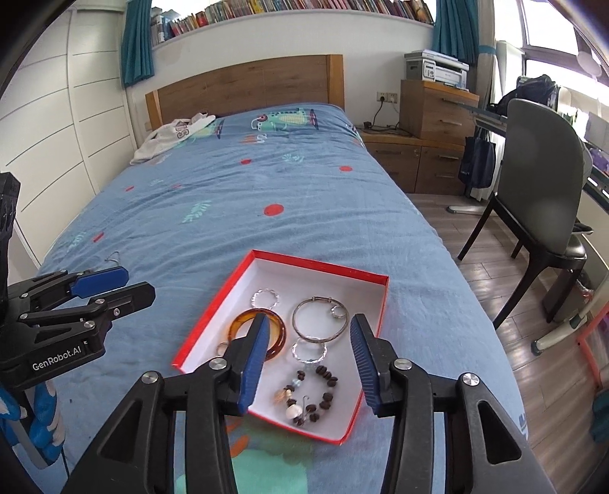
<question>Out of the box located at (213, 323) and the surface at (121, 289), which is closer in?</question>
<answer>Going with the surface at (121, 289).</answer>
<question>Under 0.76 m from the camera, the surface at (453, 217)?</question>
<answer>no</answer>
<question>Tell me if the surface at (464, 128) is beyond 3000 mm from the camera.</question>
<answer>no</answer>
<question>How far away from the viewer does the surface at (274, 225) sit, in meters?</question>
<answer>The depth is 0.447 m.</answer>
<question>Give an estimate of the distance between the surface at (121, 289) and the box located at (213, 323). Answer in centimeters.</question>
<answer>Around 17.2 cm, point to point.</answer>
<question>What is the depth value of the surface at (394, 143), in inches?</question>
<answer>It's roughly 52.2 in from the lens.</answer>
